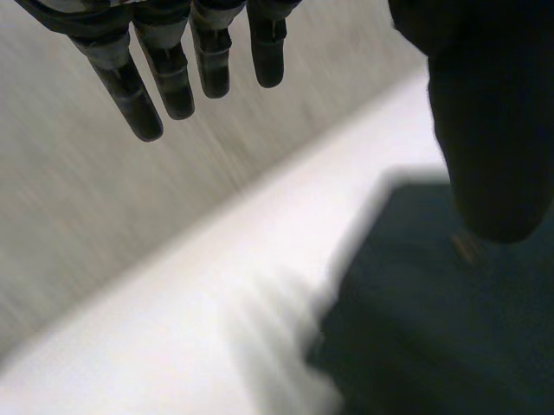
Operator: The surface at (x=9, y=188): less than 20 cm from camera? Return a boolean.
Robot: false
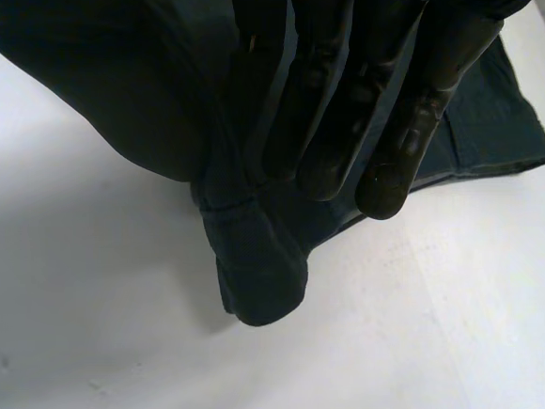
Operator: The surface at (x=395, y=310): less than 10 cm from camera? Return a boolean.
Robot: false
